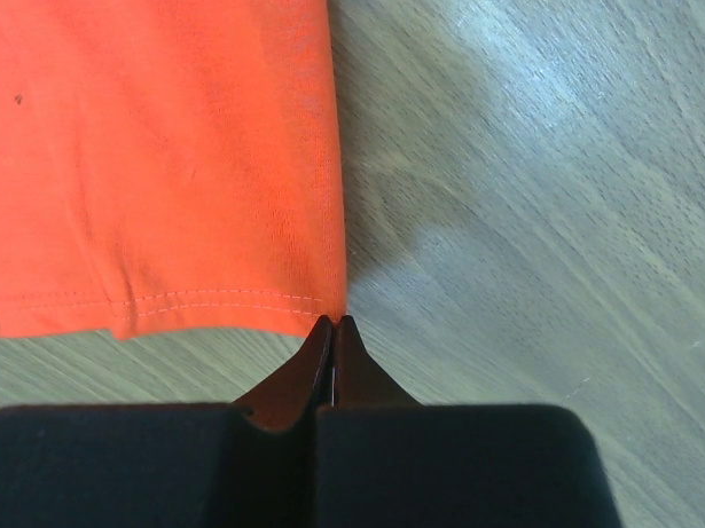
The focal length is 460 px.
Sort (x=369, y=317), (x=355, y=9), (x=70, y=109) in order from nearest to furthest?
1. (x=355, y=9)
2. (x=70, y=109)
3. (x=369, y=317)

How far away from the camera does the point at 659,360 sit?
0.17 m

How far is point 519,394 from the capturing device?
188mm

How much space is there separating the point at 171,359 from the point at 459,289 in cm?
12.6

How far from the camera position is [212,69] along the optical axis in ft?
0.43

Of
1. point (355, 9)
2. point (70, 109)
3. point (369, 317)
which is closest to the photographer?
point (355, 9)

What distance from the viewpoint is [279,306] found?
0.17 metres

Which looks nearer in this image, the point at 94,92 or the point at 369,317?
the point at 94,92

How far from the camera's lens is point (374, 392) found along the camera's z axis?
8.4 cm

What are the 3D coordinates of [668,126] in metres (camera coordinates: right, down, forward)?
(0.091, -0.040, 0.129)

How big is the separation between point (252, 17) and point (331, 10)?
0.071ft

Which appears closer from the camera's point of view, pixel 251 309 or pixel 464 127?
pixel 464 127

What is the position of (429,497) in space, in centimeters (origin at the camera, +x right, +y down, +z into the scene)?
(0.5, 1.5, 3.0)

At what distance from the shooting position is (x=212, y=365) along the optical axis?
195mm

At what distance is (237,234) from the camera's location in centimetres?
15.9

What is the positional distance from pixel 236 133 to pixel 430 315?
0.308ft

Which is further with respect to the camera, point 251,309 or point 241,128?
point 251,309

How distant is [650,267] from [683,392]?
0.215 feet

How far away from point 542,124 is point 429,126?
0.03m

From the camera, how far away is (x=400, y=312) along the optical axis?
6.76 inches

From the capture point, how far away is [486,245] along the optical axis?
0.15m

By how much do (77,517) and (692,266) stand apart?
0.595 feet

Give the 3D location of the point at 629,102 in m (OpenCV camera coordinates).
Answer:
(0.078, -0.046, 0.127)
